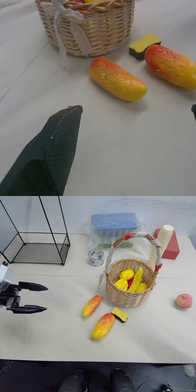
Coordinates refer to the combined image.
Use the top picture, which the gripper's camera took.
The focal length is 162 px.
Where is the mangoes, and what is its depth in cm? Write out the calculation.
Pixel: (116, 79)
Opposite edges: (108, 92), (124, 69)
Apparent size = √((124 - 108)² + (92 - 69)²) = 28 px
Physical size ≈ 4.2 cm
Depth = focal length × physical size / apparent size = 162 × 4.2 / 28 = 24.3 cm
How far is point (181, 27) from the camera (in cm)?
42.0
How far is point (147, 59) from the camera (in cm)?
28.1
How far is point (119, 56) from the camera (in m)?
0.335
